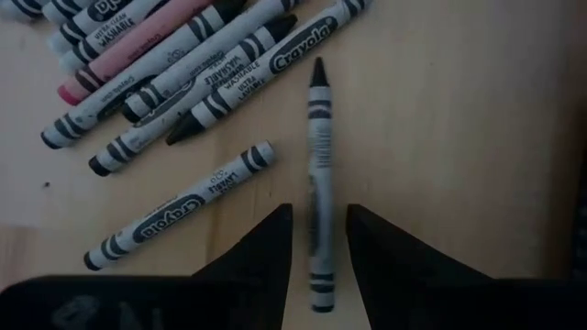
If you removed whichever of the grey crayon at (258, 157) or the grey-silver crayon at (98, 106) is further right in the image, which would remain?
the grey-silver crayon
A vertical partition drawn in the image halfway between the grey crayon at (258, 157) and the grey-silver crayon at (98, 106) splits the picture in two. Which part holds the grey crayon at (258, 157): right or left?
right
